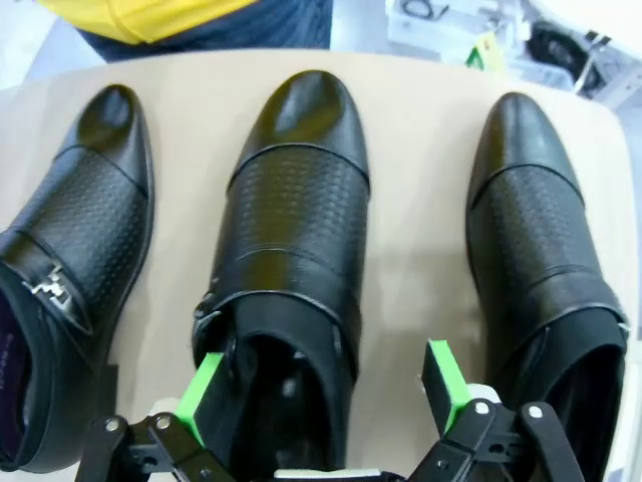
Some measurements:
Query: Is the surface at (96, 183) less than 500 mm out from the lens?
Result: yes
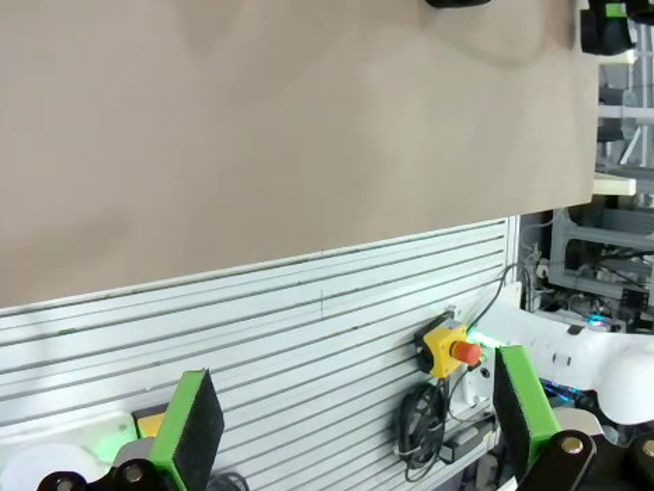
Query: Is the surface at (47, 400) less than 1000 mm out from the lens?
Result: yes
